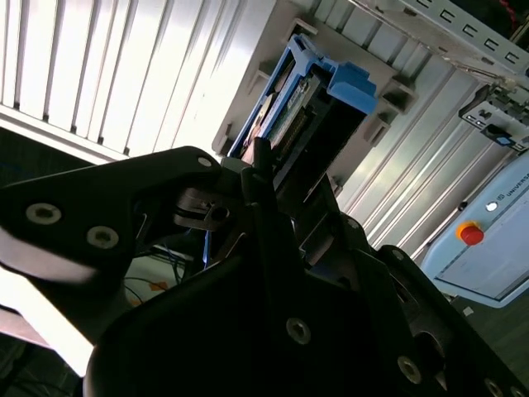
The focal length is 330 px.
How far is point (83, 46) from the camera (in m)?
0.418
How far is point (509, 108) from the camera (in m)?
0.317
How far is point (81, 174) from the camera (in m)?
0.082
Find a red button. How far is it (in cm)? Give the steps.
Location: (473, 236)
Edges: (464, 228), (479, 242)
Span in pixels = √((479 − 464)² + (242 − 228)²) = 21 px
Actual span ≈ 2.9 cm
Distance from the camera = focal length × actual span ÷ span in pixels = 330 × 2.9 ÷ 21 = 45.6 cm
